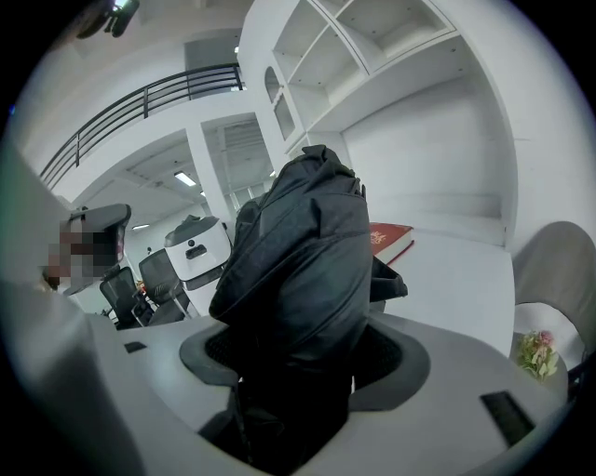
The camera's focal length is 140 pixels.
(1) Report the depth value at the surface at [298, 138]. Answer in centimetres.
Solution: 66.0 cm
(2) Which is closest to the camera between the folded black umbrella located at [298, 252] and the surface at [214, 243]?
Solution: The folded black umbrella located at [298, 252]
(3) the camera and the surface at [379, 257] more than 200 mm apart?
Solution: Yes
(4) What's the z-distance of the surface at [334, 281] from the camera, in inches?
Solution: 2.8 in
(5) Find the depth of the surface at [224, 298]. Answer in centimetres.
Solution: 7.7 cm
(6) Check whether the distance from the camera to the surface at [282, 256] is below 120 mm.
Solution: Yes
